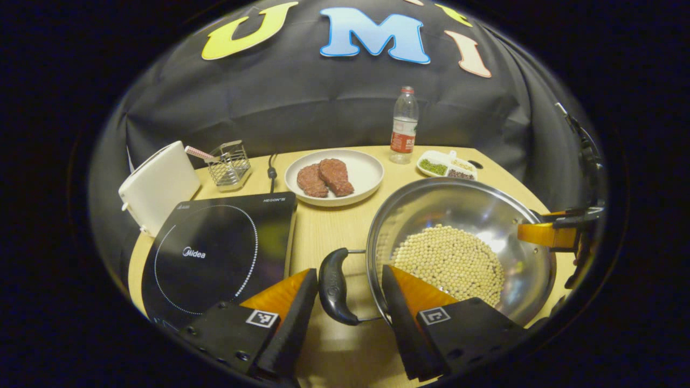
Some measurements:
**Question:** closest to cam between point column 451, row 124 and the cooktop at column 215, row 254?
**Answer:** Of the two, point column 451, row 124 and the cooktop at column 215, row 254, the one nearest the camera is the cooktop at column 215, row 254.

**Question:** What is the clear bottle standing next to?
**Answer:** The small white divided dish

**Question:** Kindly provide the distance between point column 306, row 158 and point column 319, row 115.
**Answer:** The estimated distance from point column 319, row 115 to point column 306, row 158 is 18.0 centimetres.

**Question:** From the cooktop at column 215, row 254, how far is point column 451, row 124?
**Answer:** Taking depth into account, the cooktop at column 215, row 254 and point column 451, row 124 are 75.4 centimetres apart.

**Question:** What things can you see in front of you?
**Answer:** I can see a black cooktop, a metal pan of pale round pieces, a plate with two brown pieces of food, a bottle, a divided dish, a wire basket and a white upright object.

**Question:** Identify the one closer to the camera: point column 228, row 216 or point column 306, row 158.
**Answer:** When point column 228, row 216 and point column 306, row 158 are compared by distance to the camera, the closer is point column 228, row 216.

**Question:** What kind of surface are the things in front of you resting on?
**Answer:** A light wooden table

